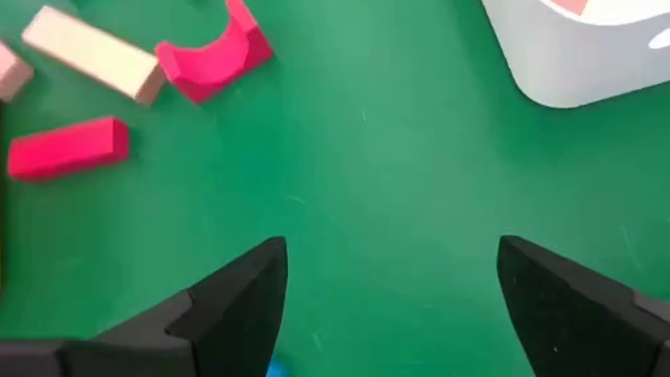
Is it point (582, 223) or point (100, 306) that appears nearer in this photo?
point (582, 223)

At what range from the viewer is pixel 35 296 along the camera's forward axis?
10.26 inches

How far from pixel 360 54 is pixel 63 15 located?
0.706ft

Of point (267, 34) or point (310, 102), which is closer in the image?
point (310, 102)

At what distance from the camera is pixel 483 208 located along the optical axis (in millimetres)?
211

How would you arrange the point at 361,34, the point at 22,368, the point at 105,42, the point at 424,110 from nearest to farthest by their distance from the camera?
the point at 22,368 < the point at 424,110 < the point at 361,34 < the point at 105,42

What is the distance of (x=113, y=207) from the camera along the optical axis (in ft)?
0.871

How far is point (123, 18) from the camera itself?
1.023 feet

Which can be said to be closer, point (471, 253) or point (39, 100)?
point (471, 253)

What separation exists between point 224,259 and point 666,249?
21.9cm

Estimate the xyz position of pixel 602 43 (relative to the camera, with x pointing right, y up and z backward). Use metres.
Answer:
(0.101, 0.055, -0.154)

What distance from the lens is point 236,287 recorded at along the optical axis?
2.99 inches

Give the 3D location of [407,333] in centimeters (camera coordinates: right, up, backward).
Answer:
(3.5, -6.9, -20.3)

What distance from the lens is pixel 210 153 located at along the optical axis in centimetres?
26.0

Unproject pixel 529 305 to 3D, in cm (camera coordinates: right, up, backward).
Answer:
(4.1, -2.5, -8.9)

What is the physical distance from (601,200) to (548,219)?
0.086 feet

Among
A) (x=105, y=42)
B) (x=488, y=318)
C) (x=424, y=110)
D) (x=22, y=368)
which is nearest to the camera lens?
(x=22, y=368)

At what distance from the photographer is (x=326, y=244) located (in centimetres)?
22.6

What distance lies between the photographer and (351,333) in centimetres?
21.0

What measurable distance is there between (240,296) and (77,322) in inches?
8.93

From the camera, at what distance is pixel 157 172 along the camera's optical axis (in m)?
0.265

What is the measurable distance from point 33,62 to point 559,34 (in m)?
0.353

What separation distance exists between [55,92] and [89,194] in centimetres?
9.1
